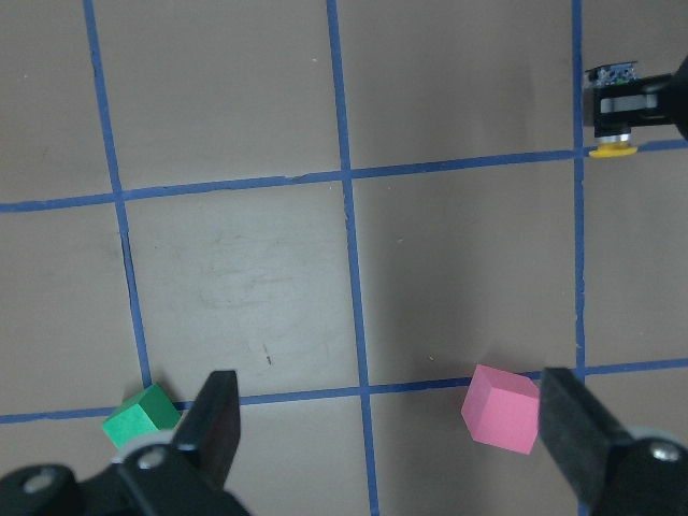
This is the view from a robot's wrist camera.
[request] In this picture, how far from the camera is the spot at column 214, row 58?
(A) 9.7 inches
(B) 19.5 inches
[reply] B
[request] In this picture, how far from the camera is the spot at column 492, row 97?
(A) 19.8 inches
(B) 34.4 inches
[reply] A
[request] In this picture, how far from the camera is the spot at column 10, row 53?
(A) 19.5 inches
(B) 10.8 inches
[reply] A
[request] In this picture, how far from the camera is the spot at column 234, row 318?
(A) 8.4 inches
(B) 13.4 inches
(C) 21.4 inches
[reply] C
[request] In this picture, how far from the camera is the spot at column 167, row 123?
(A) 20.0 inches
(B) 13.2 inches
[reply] A
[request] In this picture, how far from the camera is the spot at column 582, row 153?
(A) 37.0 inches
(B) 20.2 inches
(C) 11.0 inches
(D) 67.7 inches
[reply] B
